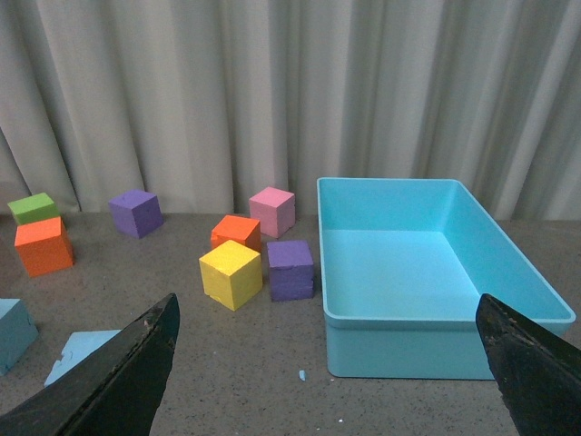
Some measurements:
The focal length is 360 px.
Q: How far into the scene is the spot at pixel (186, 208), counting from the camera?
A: 0.736 meters.
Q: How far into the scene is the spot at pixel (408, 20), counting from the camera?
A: 0.582 meters.
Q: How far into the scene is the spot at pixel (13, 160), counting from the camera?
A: 0.678 meters.
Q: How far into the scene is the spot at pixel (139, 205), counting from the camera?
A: 0.630 meters.
